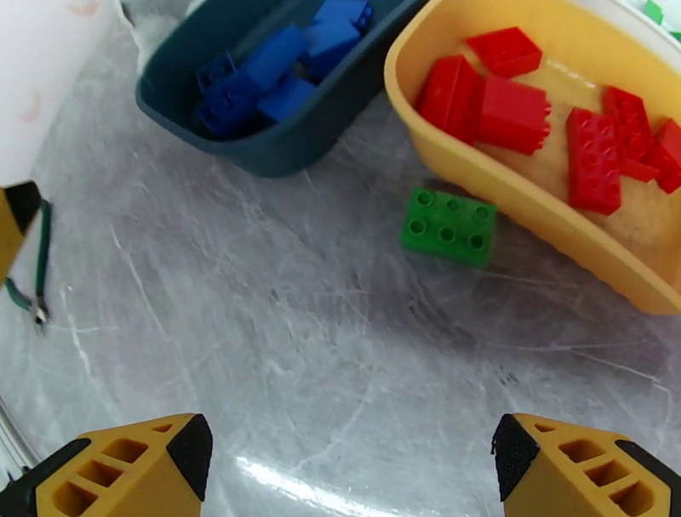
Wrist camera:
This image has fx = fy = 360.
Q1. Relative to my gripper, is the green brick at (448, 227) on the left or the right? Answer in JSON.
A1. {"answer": "right"}

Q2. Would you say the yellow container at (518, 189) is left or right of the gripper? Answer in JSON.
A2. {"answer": "right"}

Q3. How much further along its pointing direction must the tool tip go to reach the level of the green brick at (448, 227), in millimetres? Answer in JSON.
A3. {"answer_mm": 110}

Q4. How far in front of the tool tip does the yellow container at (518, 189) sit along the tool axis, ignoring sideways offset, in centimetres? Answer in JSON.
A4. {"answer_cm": 7.5}

